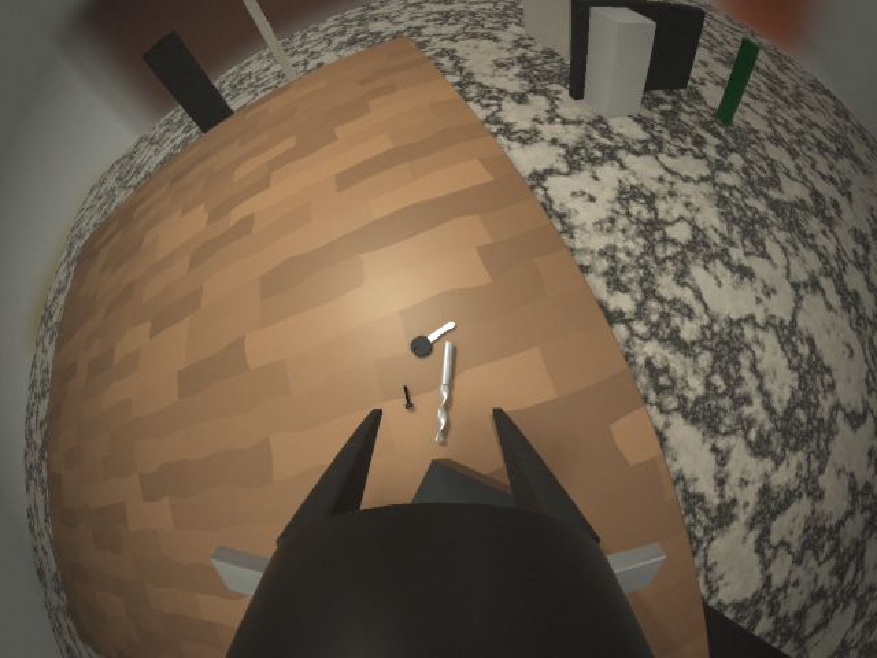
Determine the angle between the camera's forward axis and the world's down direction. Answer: About 24°.
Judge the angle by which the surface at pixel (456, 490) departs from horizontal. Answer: About 0°.
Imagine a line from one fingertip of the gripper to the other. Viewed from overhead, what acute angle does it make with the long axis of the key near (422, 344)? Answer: About 41°.
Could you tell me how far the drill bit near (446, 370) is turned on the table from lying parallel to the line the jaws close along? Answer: About 84°.
